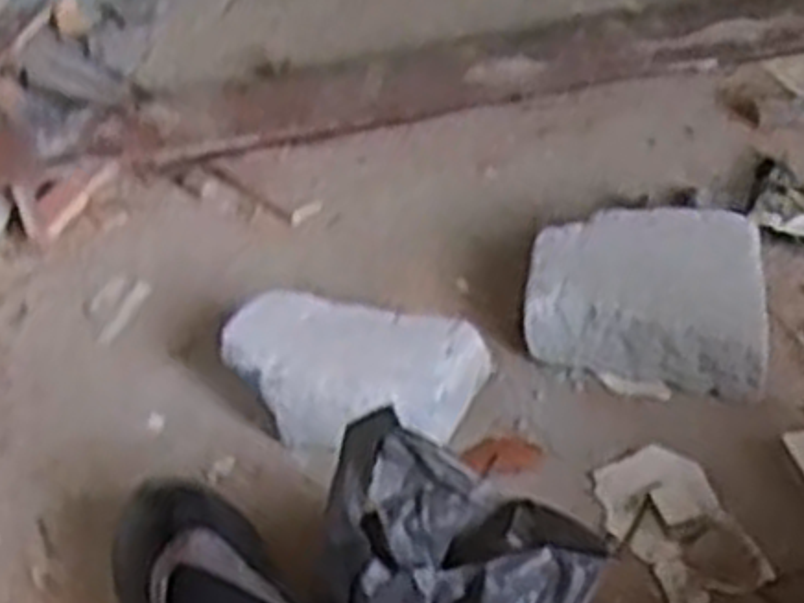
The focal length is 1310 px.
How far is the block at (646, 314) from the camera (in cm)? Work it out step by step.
Edge pixels: (522, 303), (767, 303)
Physical size ≈ 21.5 cm
Size in pixels = 767 − 522 = 245 px
Depth = focal length × physical size ÷ size in pixels = 1310 × 21.5 ÷ 245 = 115.0 cm
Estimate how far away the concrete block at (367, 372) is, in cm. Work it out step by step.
Edge pixels: (219, 335), (487, 382)
Physical size ≈ 22.9 cm
Size in pixels = √((487 − 219)² + (382 − 335)²) = 272 px
Depth = focal length × physical size ÷ size in pixels = 1310 × 22.9 ÷ 272 = 110.3 cm
